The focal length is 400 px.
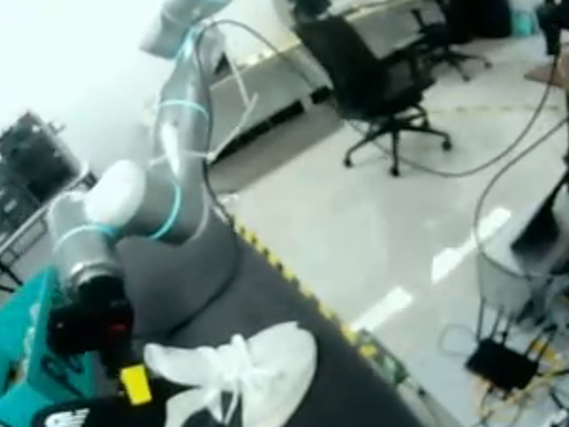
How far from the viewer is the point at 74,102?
110.58 inches

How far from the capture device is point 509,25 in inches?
143.64

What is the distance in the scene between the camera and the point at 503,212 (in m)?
1.628

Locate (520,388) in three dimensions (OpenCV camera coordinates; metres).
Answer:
(0.660, 0.432, 0.878)

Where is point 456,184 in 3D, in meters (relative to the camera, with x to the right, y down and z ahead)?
(0.873, -0.188, 1.928)

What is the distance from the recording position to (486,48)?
356.2cm

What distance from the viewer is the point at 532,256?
3.171 ft

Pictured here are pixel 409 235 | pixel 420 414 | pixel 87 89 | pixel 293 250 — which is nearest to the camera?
pixel 420 414

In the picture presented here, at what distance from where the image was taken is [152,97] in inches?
120.98

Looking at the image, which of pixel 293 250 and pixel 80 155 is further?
pixel 80 155

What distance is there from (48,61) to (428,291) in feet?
10.105

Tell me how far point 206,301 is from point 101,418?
1.111ft

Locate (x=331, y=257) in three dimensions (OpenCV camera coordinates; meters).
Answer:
(0.221, 0.205, 1.859)

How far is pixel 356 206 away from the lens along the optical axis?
6.936ft

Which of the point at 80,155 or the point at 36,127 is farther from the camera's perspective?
the point at 80,155

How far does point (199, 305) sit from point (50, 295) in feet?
1.077

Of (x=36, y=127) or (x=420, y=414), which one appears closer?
(x=420, y=414)

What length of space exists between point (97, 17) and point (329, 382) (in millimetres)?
3282

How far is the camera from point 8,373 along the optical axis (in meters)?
0.761

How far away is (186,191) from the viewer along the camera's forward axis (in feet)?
2.096

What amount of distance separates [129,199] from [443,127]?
7.728 ft

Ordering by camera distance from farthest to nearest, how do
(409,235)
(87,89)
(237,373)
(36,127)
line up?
(87,89) > (36,127) > (409,235) > (237,373)

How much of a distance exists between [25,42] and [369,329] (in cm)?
317.9
